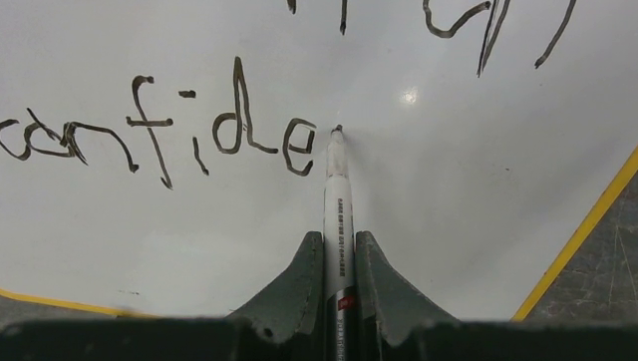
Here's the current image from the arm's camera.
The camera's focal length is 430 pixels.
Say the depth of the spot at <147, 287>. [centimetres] About 27.5 cm from the camera.
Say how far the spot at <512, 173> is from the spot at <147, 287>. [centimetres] Somewhere around 22.5 cm.
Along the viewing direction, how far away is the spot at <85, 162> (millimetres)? 210 mm, roughly.
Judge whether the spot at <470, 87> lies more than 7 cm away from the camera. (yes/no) Yes.
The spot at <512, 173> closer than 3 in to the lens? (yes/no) No.
